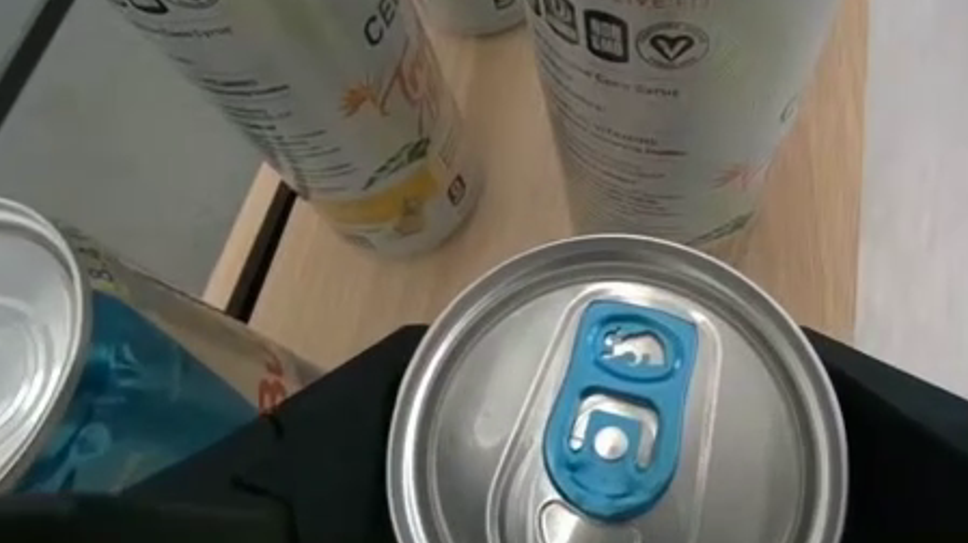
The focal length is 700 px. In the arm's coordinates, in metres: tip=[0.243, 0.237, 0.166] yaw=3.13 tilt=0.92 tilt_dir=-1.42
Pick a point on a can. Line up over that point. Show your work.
Can: pixel (615, 436)
Spot straight below the gripper: (606, 361)
Gap right in the picture ≈ 0.003 m
Gap up in the picture ≈ -0.019 m
Picture right, in the arm's axes = (cos(yaw), sin(yaw)) = (cos(3.13), sin(3.13)) = (-1.000, 0.012)
Picture up, in the arm's axes = (-sin(yaw), cos(yaw)) = (-0.012, -1.000)
Move = gap right × picture right + gap up × picture up = 0.003 × (-1.000, 0.012) + (-0.019) × (-0.012, -1.000) = (-0.003, 0.019) m
New position = tip + move = (0.243, 0.237) + (-0.003, 0.019) = (0.240, 0.256) m
Length of the move = √((-0.003)² + 0.019²) = 0.019 m
Already lined up (within 0.02 m)? 0.019 < 0.02, so yes
